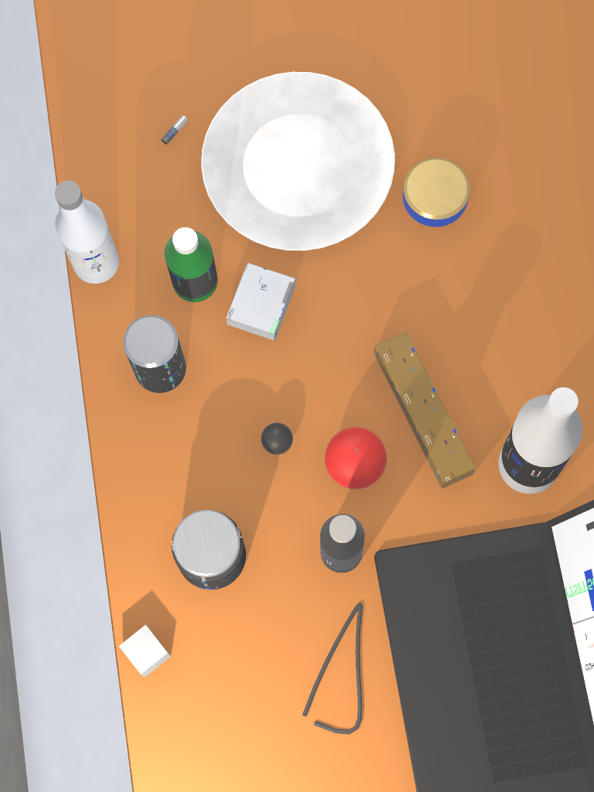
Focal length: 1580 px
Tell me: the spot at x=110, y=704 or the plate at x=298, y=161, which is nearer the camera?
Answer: The plate at x=298, y=161
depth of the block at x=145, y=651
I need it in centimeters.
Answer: 187 cm
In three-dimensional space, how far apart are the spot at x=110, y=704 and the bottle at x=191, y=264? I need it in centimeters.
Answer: 110 cm
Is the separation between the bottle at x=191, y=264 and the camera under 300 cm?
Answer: Yes
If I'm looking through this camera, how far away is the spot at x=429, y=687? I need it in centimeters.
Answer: 188 cm
